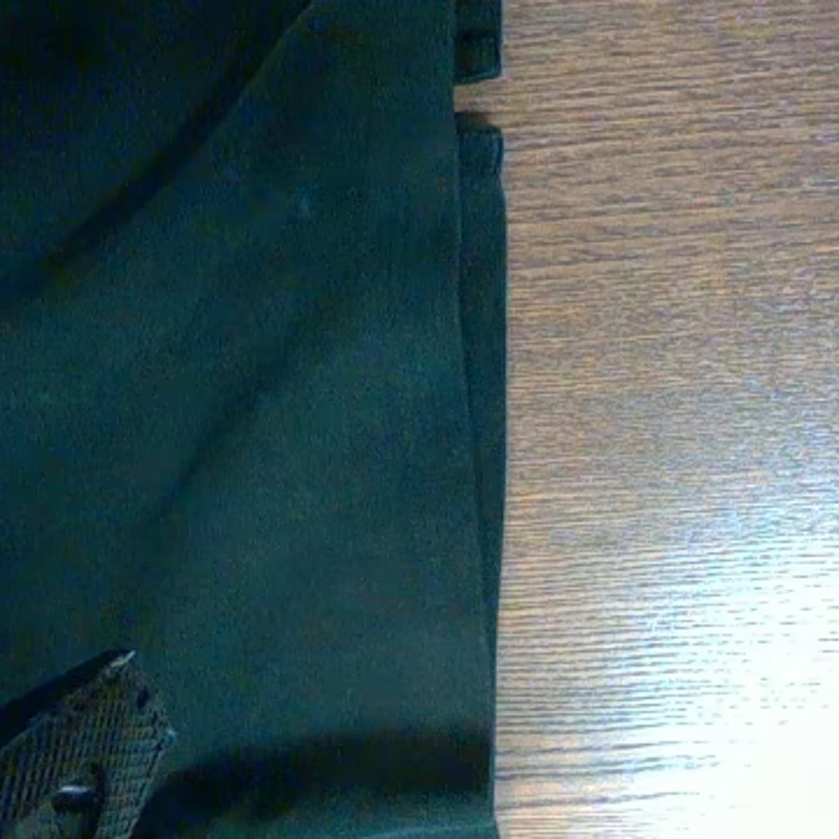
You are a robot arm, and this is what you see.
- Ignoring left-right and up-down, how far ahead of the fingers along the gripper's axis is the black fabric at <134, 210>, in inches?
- Approximately 5.9in.
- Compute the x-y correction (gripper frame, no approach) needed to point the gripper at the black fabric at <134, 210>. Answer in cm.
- To center the black fabric at <134, 210> on the tool axis, the gripper moves 10.7cm left and 3.5cm up.
